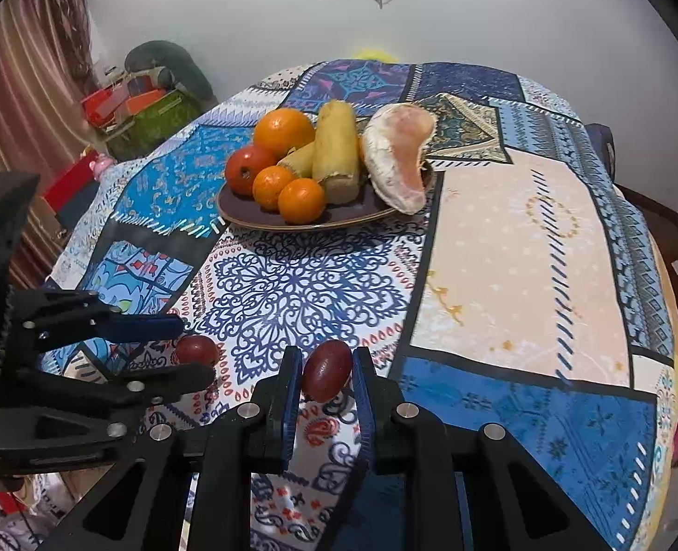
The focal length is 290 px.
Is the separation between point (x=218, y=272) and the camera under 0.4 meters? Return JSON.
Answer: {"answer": true}
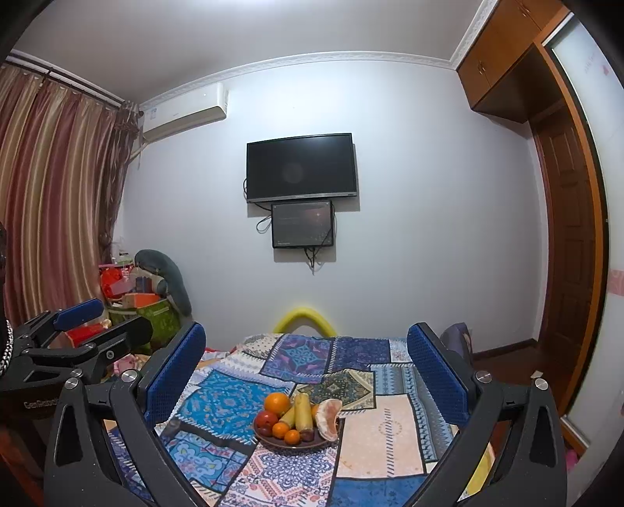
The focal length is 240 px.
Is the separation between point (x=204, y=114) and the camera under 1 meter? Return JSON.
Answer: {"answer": false}
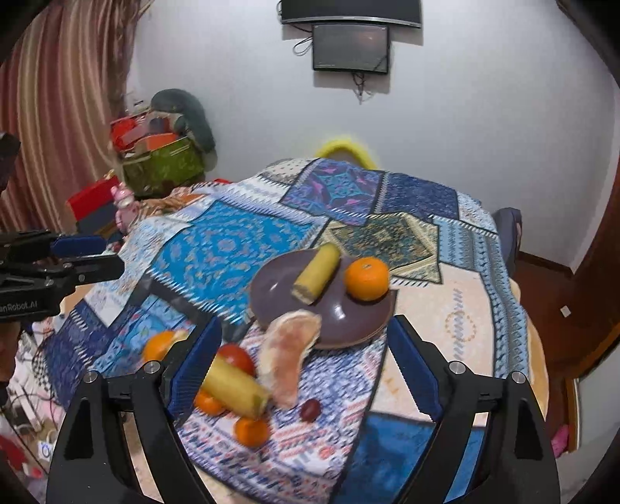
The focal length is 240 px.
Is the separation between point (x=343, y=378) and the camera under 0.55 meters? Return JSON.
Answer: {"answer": true}
